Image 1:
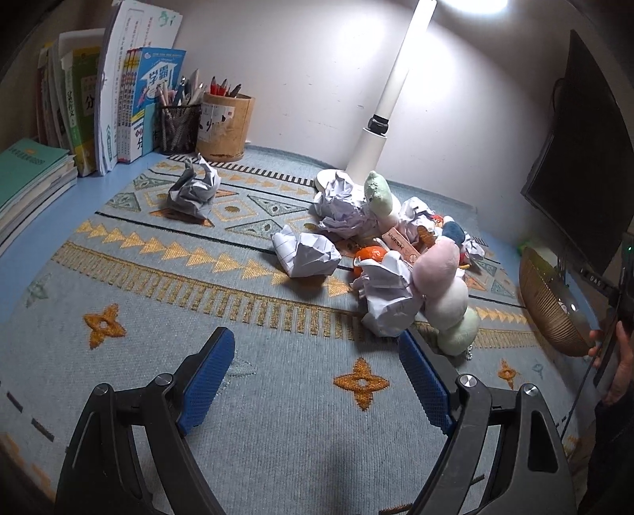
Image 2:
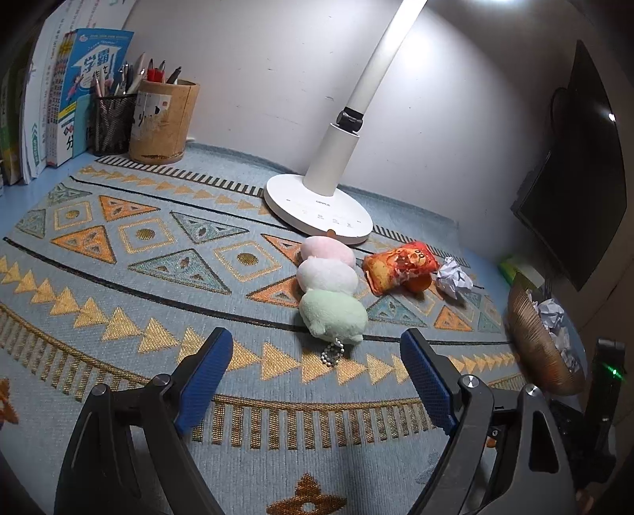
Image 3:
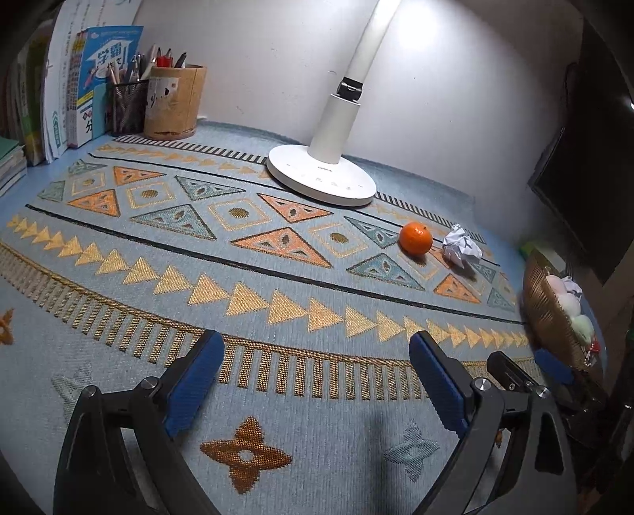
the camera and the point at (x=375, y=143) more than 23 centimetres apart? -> Yes.
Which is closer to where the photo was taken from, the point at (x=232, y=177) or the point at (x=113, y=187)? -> The point at (x=113, y=187).
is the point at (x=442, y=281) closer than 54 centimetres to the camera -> Yes.
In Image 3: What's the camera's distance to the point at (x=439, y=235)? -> About 33.1 centimetres.
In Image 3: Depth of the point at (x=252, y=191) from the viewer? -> About 25.2 centimetres.
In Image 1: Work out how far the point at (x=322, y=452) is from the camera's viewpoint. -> About 11.8 centimetres.
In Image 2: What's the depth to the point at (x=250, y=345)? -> About 15.0 centimetres.
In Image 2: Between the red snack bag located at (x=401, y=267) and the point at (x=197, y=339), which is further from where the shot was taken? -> The red snack bag located at (x=401, y=267).
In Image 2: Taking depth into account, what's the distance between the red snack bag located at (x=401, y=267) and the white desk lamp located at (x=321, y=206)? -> About 13.2 centimetres.
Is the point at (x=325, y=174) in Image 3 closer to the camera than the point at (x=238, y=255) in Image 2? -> No.
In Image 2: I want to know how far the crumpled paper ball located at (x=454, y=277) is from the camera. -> About 28.5 centimetres.
